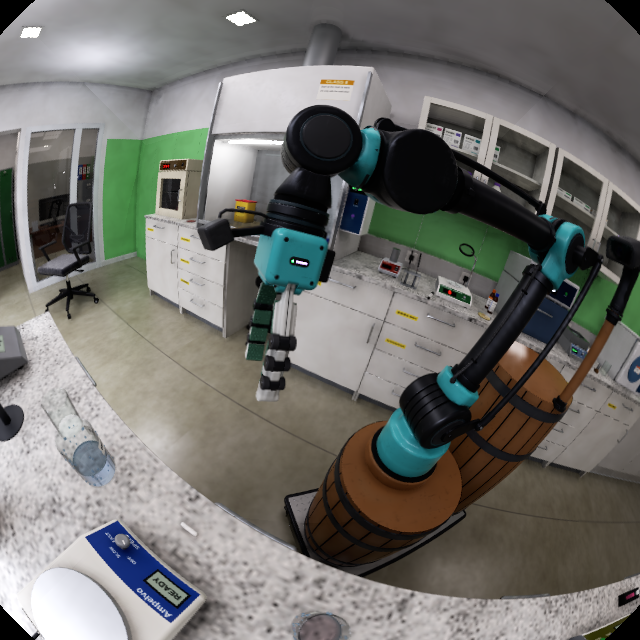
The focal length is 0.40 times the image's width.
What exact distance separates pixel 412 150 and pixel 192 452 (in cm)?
151.6

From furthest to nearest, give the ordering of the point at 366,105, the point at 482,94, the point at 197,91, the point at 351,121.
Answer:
the point at 197,91 > the point at 482,94 > the point at 366,105 > the point at 351,121

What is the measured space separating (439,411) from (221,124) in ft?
6.553

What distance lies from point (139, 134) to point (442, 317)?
4.389 m

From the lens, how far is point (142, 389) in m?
1.404

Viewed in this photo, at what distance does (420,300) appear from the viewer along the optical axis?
4.311 ft

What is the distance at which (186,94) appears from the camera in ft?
6.522

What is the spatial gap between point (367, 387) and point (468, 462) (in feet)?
3.487

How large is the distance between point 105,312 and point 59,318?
57.3cm

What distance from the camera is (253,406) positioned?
1562 mm

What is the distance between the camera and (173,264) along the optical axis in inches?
80.86

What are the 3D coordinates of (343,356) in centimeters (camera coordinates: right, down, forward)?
(15.3, 23.8, 166.7)

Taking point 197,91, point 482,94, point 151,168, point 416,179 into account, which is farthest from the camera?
point 151,168

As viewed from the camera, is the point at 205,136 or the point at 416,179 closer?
the point at 416,179

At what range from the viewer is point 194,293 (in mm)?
2058

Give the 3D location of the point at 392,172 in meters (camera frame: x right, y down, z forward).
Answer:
(0.068, -0.137, 0.207)

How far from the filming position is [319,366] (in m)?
1.780

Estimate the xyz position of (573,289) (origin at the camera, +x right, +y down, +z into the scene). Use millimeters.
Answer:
(1473, -177, 977)

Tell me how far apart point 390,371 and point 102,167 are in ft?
13.761

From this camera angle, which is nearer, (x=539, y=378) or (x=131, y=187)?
(x=539, y=378)

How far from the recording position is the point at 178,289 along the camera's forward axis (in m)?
2.142

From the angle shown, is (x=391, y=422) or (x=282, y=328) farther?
(x=391, y=422)

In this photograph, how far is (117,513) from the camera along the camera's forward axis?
0.215m
